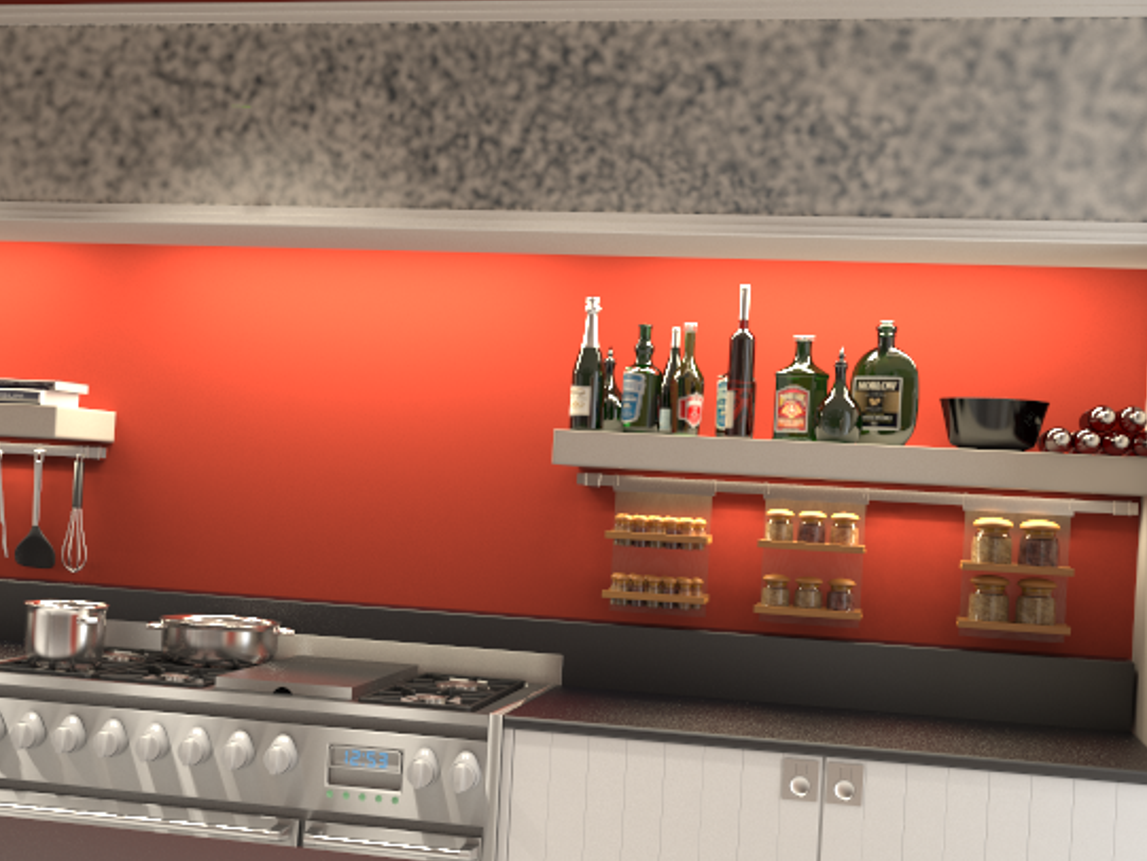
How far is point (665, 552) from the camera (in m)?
4.651
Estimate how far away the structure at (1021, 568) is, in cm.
450.3
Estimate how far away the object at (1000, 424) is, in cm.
445.3
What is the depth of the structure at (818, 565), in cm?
462.2
